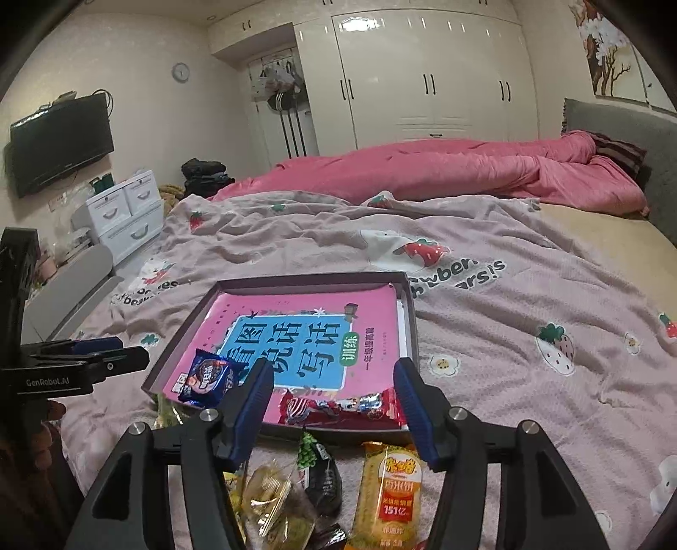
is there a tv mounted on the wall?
yes, there's a tv on the wall.
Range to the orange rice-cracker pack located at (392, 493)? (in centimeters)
13.9
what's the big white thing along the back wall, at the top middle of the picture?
it's a large white wardrobe.
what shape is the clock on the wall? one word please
round
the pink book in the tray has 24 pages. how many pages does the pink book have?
24 pages
